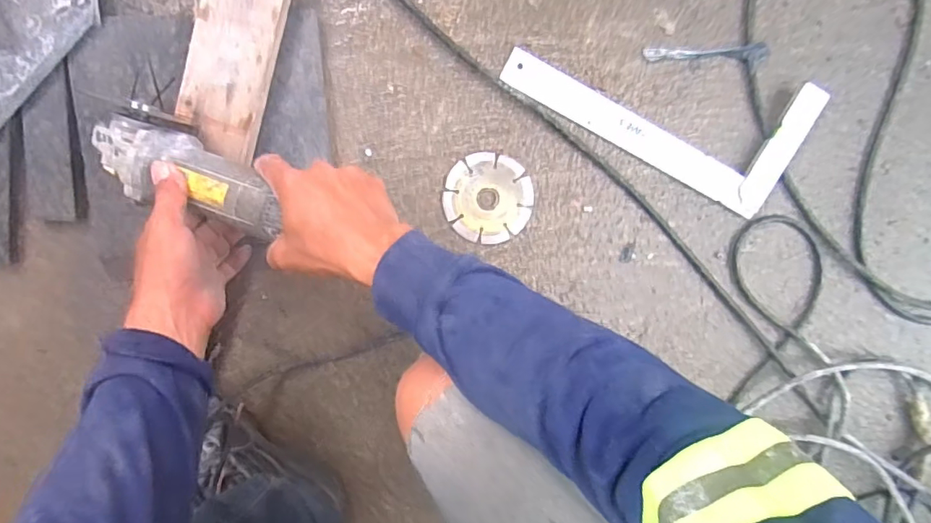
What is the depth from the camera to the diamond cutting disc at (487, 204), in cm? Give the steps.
Edges: (487, 151), (487, 245)
Real span across the view ≈ 11.2 cm
Span in the image = 245 - 151 = 94 px
Focal length ≈ 520 px
Distance = focal length * real span / span in the image = 520 * 11.2 / 94 = 62.0 cm
